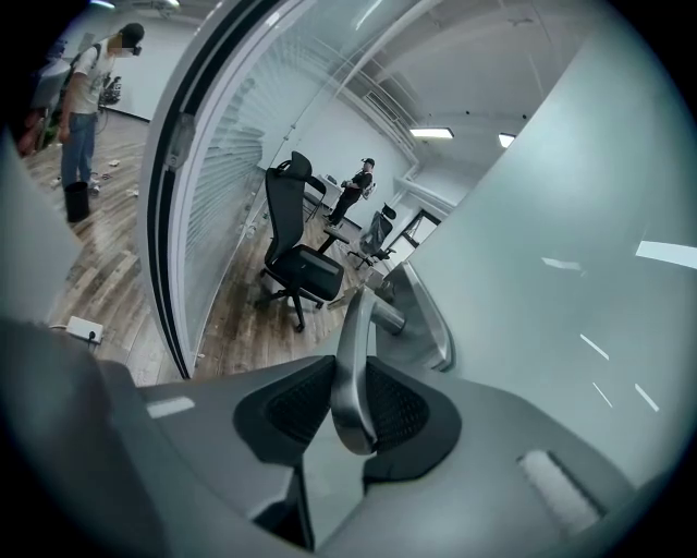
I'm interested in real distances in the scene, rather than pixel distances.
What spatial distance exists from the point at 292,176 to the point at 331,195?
283.0cm

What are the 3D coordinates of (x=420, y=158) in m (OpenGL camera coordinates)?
(1.748, 2.924, -3.415)

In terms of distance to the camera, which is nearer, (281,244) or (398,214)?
(281,244)

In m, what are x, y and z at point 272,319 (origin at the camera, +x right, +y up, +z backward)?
(-0.570, -0.324, -1.109)

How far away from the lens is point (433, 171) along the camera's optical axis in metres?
3.264

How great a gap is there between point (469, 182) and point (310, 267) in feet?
11.478

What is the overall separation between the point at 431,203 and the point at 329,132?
2606mm

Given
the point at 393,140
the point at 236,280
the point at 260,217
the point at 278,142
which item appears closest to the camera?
the point at 278,142

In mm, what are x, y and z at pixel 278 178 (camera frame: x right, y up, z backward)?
(-405, 543, -794)

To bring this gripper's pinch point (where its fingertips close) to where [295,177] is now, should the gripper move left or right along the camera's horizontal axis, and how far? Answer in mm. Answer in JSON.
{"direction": "left", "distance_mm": 338}

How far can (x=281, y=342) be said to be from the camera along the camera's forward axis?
103.1cm

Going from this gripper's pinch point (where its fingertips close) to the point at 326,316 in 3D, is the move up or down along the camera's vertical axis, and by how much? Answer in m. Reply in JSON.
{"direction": "down", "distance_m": 0.328}

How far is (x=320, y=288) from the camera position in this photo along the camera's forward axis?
3.359 feet

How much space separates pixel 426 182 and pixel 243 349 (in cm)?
437.7

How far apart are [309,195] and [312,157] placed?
1301 mm

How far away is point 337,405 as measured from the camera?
0.256 feet

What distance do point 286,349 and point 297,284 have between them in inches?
18.52

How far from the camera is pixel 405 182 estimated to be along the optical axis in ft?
11.209

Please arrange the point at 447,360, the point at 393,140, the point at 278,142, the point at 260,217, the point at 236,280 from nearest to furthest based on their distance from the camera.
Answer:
the point at 447,360 < the point at 278,142 < the point at 236,280 < the point at 260,217 < the point at 393,140

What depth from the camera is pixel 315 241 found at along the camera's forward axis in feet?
7.837

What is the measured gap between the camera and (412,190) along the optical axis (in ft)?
11.385

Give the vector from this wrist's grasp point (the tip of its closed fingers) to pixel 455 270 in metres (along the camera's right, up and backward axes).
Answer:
(0.112, 0.058, -0.042)

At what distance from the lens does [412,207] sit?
142.96 inches

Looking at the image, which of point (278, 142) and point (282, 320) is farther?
point (282, 320)

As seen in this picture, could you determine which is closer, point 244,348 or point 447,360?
point 447,360

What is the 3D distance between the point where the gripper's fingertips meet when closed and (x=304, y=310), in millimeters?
1351

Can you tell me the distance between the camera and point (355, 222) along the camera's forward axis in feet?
13.512
